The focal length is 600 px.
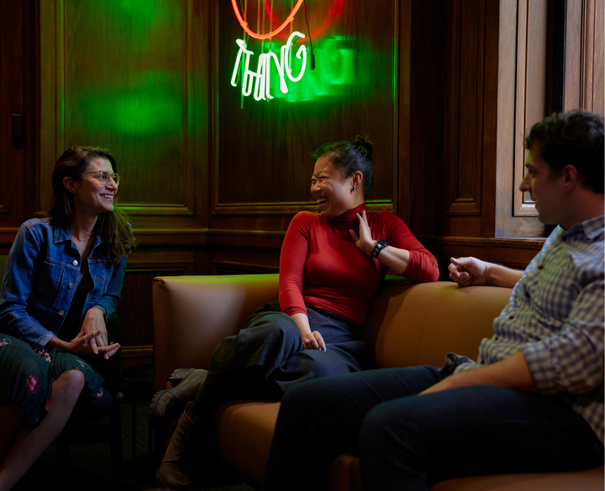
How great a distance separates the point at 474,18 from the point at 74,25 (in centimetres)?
226

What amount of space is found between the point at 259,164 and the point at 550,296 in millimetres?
2290

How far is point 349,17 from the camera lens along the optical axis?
2746mm

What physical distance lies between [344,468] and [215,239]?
2390 millimetres

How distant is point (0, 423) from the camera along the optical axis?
6.31 ft

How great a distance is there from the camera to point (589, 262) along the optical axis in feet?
4.25

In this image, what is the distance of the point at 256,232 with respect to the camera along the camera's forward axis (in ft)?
10.9

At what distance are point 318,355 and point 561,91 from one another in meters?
1.36

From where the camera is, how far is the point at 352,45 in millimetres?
2727

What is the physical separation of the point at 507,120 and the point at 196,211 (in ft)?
6.96

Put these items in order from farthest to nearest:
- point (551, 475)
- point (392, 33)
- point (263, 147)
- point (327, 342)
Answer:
point (263, 147) > point (392, 33) > point (327, 342) > point (551, 475)

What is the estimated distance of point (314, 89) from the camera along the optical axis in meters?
2.99

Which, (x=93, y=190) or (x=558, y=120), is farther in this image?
(x=93, y=190)

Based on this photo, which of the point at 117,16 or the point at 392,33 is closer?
the point at 392,33

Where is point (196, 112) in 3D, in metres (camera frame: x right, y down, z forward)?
(-0.67, -0.84, 3.76)

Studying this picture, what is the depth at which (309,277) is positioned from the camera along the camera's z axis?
224cm

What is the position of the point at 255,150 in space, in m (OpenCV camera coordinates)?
(-0.27, -0.55, 3.45)

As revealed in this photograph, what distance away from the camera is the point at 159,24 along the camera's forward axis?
3.63m

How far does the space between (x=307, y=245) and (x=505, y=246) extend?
0.72 m

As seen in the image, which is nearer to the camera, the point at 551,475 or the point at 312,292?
the point at 551,475

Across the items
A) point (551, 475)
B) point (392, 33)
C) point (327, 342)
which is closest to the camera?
point (551, 475)

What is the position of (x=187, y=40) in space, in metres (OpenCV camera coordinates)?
(-0.71, -1.26, 3.70)

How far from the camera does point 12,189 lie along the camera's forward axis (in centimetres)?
351
